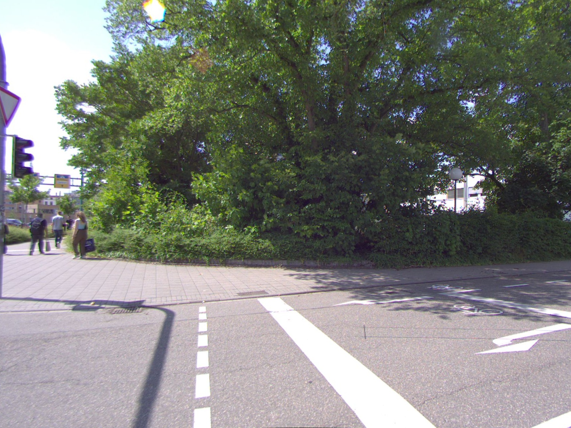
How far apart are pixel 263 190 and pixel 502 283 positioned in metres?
7.92

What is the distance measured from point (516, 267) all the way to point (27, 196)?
32644 millimetres

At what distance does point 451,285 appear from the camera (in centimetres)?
951

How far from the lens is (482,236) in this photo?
46.7ft

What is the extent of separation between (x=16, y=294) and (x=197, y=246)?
16.8ft

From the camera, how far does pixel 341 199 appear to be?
12.0 m

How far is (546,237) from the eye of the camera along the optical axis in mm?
16266

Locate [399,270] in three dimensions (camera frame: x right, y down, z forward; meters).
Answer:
(3.94, 1.88, 11.97)

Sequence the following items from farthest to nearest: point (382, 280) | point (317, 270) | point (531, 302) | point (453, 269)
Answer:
point (453, 269)
point (317, 270)
point (382, 280)
point (531, 302)

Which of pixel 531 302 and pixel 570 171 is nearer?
pixel 531 302

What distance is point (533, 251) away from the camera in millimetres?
15893

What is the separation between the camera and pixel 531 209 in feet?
58.6

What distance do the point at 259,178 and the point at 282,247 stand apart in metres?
2.70

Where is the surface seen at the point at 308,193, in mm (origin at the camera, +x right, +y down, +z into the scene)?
(799, -679, 12139)

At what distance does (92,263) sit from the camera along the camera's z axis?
1282 centimetres

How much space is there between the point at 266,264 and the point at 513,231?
1144cm

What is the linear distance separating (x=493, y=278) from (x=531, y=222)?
23.1 feet

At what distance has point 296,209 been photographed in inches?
584

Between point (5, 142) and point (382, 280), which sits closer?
point (5, 142)

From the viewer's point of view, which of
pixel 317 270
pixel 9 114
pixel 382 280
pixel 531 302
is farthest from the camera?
pixel 317 270

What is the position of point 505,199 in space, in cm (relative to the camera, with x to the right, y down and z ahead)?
(1175, -73, 1815)

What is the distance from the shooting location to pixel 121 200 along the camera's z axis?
15.4 m

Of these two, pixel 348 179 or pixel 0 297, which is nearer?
pixel 0 297
